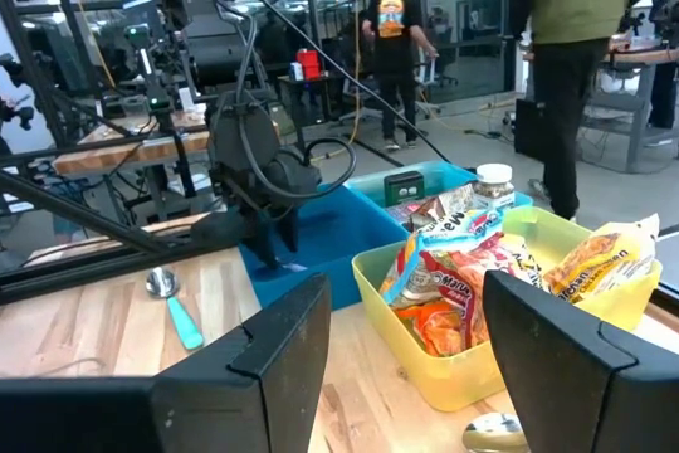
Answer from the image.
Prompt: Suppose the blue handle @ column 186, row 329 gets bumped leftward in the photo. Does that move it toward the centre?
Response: No

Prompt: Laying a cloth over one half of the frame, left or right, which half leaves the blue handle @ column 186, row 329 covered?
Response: Left

